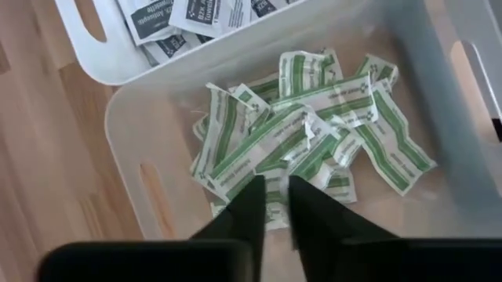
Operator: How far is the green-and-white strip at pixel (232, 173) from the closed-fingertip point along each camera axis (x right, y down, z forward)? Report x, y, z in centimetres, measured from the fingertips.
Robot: (-2.6, 0.5, 6.7)
